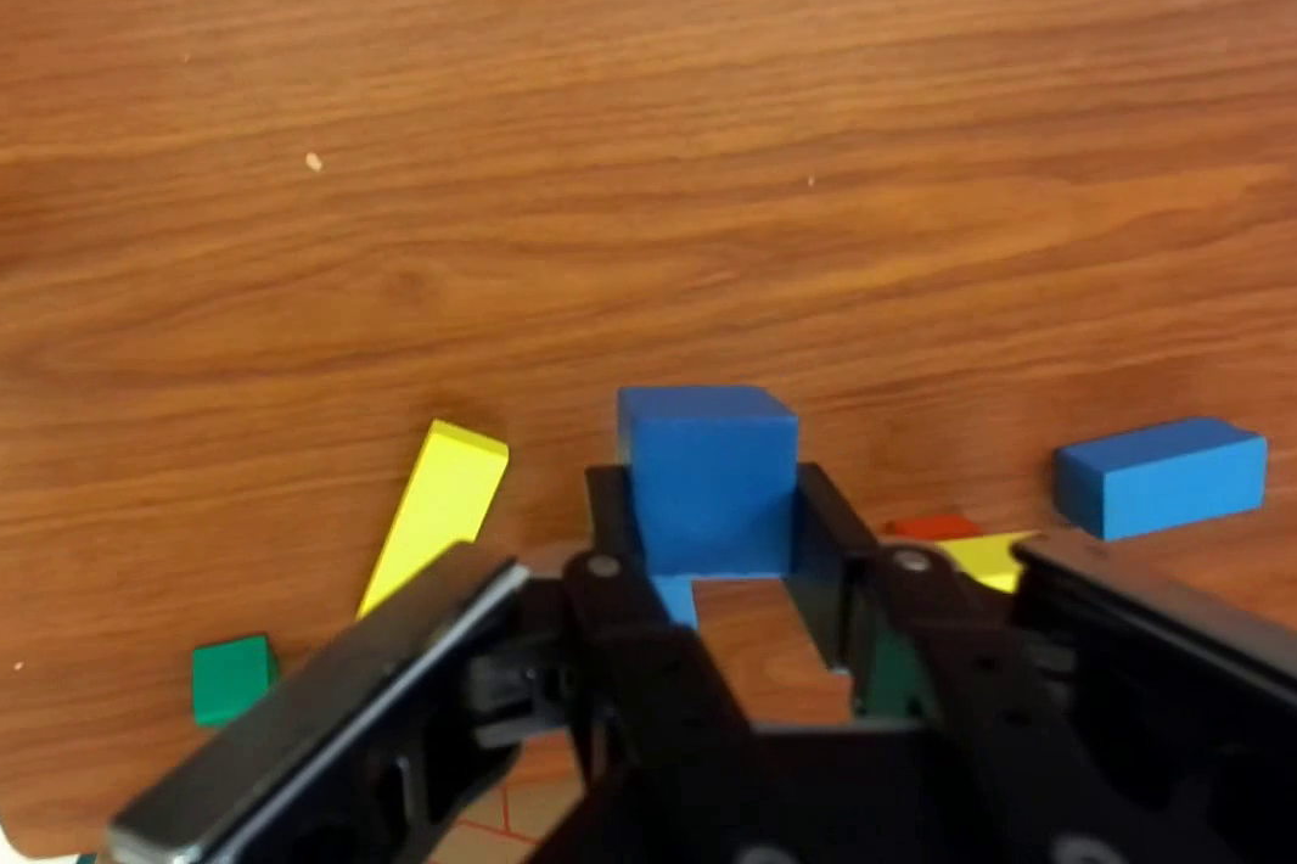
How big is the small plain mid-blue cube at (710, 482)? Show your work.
True size ≈ 3.0 cm
Endpoints: (630, 482), (795, 482)
Size in the image = 795 − 630 = 165 px
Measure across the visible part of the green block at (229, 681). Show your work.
True size ≈ 3.3 cm
Endpoints: (192, 690), (278, 671)
Size in the image = √((278 − 192)² + (690 − 671)²) = 88 px
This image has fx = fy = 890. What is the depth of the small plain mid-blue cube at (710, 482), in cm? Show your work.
Distance from the camera = focal length × true size / size in the image = 890 × 3.0 / 165 = 16.2 cm
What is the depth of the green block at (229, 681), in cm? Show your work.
Distance from the camera = focal length × true size / size in the image = 890 × 3.3 / 88 = 33.4 cm
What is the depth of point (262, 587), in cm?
34.1
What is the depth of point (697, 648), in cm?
10.1
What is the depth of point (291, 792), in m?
0.084
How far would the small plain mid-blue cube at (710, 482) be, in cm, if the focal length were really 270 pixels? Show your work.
Distance from the camera = focal length × true size / size in the image = 270 × 3.0 / 165 = 4.9 cm
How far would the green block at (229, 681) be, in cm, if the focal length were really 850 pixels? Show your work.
Distance from the camera = focal length × true size / size in the image = 850 × 3.3 / 88 = 31.9 cm
